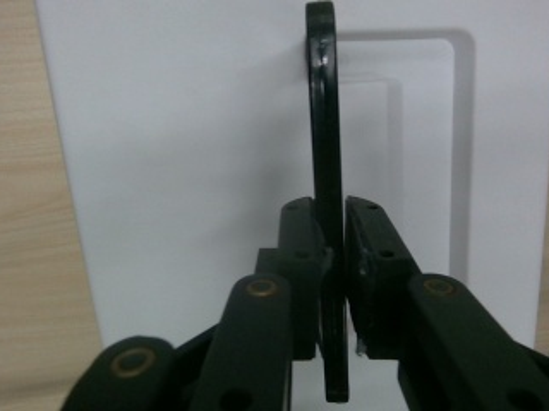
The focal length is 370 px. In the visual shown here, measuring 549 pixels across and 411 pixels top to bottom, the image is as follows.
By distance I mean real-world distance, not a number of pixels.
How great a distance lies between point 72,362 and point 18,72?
0.699 feet

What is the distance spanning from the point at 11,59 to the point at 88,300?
0.562ft

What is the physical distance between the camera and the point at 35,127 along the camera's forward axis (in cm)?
25.4

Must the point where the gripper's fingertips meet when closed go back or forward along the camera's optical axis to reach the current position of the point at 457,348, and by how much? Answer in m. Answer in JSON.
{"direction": "back", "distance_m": 0.058}

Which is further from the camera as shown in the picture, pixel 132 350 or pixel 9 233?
pixel 9 233

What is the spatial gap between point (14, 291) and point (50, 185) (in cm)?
8.5

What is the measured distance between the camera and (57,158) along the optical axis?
0.26 meters

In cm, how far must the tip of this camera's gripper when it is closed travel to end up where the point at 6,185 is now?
24.8

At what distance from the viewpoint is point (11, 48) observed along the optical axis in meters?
0.24

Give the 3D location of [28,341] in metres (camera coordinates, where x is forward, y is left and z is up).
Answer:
(0.288, 0.185, -0.103)

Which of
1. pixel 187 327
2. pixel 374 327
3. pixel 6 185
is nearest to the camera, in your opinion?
pixel 374 327

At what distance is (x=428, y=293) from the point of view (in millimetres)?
69

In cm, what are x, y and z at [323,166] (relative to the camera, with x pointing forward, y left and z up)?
(9.2, -1.2, 1.0)

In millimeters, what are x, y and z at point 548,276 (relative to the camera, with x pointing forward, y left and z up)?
(305, -235, -61)

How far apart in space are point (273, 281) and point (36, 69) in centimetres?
25.2

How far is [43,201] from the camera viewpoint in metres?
0.27

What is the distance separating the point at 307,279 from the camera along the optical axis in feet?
0.25

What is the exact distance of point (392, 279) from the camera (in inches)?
2.98

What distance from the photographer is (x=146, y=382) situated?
0.173 ft

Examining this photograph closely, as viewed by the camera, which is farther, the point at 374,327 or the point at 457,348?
the point at 374,327

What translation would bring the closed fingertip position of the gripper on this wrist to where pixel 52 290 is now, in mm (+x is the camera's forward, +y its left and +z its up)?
(167, 178, -55)

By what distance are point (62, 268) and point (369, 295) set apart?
10.43 inches

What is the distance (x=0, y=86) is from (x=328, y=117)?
0.827 ft

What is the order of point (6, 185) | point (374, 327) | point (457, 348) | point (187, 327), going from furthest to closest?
1. point (6, 185)
2. point (187, 327)
3. point (374, 327)
4. point (457, 348)

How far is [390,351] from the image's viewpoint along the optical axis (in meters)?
0.08
